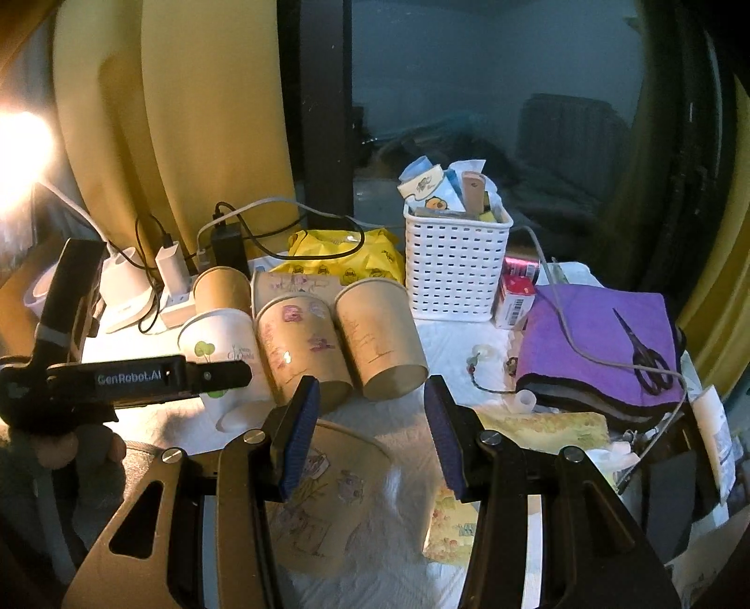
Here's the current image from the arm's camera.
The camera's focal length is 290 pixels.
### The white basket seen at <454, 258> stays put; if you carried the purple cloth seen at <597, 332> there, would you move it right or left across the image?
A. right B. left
B. left

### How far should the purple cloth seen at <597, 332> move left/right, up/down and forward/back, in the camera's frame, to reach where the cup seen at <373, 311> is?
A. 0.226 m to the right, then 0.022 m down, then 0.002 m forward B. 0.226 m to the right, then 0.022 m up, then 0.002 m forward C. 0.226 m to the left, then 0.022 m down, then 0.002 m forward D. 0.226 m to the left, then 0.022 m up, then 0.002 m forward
D. 0.226 m to the left, then 0.022 m up, then 0.002 m forward

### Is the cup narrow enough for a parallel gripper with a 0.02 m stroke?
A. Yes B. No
B. No

